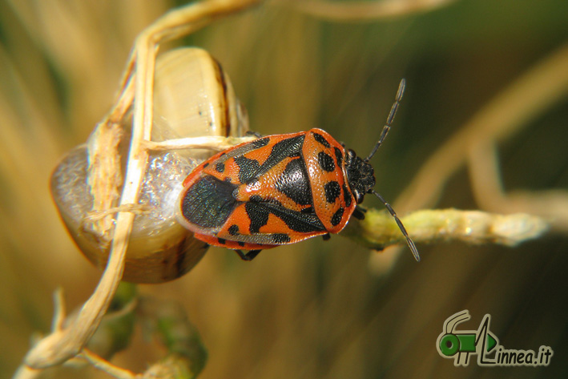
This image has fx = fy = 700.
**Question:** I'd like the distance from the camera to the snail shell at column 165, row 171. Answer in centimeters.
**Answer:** 3.2 centimeters

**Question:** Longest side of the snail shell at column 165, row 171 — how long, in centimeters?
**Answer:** 1.1 centimeters

